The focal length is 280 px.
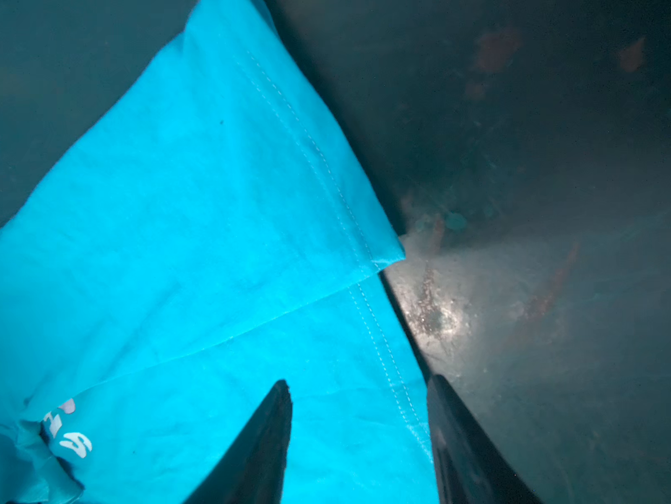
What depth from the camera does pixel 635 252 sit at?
9.9 centimetres

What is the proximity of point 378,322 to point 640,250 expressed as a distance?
0.107m

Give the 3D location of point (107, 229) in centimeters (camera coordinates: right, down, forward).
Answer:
(-12.7, -1.2, 16.6)

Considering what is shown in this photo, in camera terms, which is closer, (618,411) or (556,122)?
(556,122)

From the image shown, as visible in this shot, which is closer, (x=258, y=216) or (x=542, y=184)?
(x=542, y=184)

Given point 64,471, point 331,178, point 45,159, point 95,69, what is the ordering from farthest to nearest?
point 64,471, point 45,159, point 95,69, point 331,178

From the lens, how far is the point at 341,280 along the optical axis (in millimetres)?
132

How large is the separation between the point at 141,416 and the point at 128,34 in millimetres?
239

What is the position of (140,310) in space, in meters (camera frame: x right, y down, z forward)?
(-0.119, 0.033, 0.182)

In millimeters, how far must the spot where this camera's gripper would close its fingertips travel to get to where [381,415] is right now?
77

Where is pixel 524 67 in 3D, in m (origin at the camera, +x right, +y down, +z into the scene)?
(0.065, -0.060, 0.090)

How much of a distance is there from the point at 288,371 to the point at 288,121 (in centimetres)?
12.7

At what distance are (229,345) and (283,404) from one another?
9.8cm

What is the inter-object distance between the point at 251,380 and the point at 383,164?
14.5 centimetres

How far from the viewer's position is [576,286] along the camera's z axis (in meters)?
0.110

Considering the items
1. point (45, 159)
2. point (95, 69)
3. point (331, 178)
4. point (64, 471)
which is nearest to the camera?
point (331, 178)

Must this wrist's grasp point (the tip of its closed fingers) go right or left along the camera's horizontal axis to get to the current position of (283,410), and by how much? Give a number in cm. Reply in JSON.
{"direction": "left", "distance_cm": 2.0}

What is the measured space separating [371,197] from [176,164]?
0.096m

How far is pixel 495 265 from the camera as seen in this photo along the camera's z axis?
0.116 meters

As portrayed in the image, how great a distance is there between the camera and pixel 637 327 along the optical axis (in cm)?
10.8

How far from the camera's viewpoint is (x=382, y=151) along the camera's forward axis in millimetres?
114

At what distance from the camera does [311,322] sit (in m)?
0.152

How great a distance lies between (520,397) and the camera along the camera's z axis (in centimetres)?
13.5

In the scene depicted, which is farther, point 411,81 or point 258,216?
point 258,216

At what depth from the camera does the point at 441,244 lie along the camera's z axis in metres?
0.120

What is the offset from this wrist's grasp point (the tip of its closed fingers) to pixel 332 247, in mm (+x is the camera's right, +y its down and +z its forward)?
(-6, -48, 31)

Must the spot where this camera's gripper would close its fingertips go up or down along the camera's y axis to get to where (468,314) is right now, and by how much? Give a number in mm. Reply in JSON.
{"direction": "up", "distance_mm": 19}
